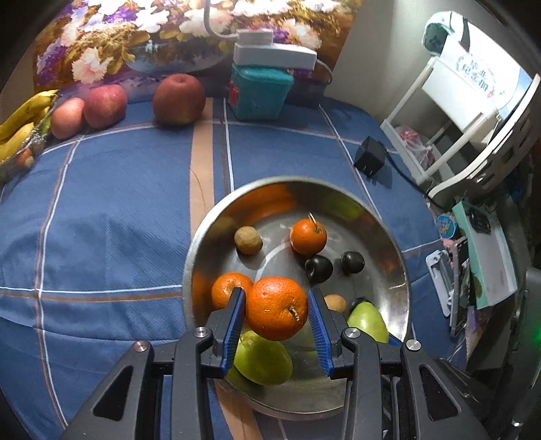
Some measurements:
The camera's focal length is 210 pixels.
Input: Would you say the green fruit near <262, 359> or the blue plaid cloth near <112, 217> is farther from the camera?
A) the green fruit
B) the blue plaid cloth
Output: B
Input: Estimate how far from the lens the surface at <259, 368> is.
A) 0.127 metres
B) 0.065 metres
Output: A
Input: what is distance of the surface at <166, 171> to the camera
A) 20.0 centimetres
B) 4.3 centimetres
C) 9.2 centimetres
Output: A
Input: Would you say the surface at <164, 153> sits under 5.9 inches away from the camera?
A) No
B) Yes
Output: A
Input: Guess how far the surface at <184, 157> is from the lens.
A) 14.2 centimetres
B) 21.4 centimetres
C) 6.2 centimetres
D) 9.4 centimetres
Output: B
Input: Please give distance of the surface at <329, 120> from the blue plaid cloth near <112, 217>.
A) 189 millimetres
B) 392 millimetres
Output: B
